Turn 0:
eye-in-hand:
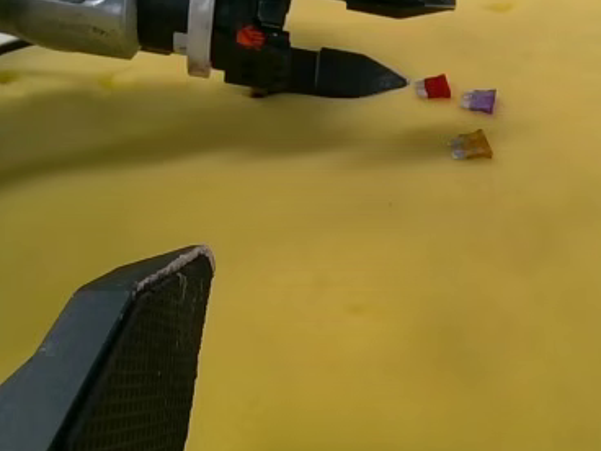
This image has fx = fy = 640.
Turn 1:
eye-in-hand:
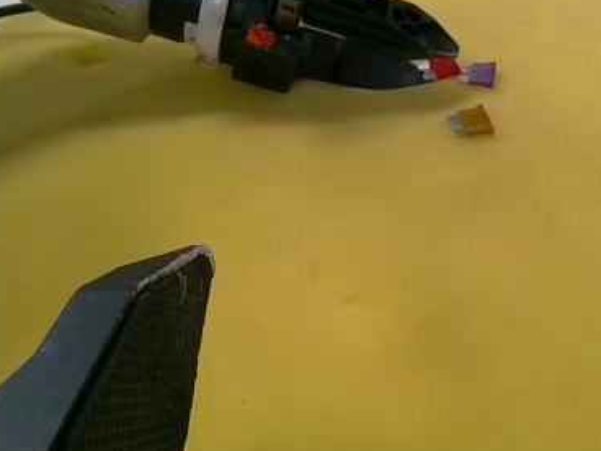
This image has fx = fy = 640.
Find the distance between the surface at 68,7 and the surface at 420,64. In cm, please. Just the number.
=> 17.1
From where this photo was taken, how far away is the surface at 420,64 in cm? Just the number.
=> 33.0
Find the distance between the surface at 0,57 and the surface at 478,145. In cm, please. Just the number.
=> 25.6
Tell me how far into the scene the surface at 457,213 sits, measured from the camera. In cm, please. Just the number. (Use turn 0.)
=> 29.0
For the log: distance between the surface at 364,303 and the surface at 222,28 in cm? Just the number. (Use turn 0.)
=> 14.2
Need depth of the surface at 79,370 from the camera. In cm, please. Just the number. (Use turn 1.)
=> 6.8
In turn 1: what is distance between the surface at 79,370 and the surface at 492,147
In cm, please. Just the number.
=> 25.8
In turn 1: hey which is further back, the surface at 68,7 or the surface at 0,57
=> surface at 0,57
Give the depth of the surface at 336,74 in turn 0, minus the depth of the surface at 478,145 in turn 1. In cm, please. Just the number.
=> 4.9
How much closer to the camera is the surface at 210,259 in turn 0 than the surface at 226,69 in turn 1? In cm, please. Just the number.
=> 23.5
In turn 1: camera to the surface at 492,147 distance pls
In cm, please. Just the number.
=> 29.5
